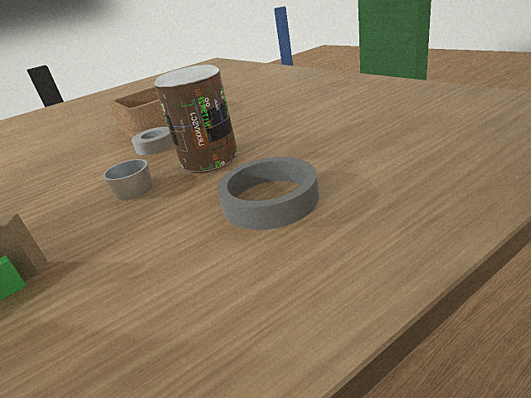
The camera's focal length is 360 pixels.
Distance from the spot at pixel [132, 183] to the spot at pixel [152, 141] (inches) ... 5.0
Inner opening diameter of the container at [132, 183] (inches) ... 1.8
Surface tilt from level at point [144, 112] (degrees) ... 90
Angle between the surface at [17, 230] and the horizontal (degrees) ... 90
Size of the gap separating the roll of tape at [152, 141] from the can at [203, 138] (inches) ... 2.3
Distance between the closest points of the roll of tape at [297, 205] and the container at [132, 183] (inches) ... 4.0
